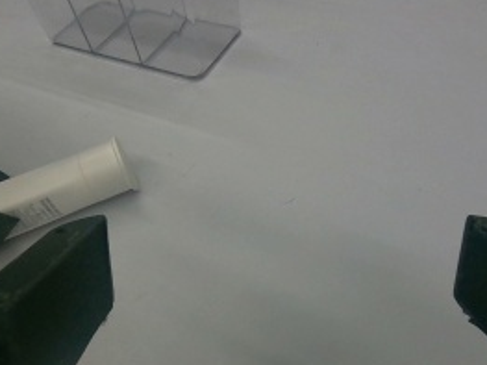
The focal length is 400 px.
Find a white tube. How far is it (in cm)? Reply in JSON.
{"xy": [49, 193], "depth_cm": 17.7}
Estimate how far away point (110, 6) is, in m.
0.225
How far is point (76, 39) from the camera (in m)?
0.265
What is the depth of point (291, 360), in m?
0.145
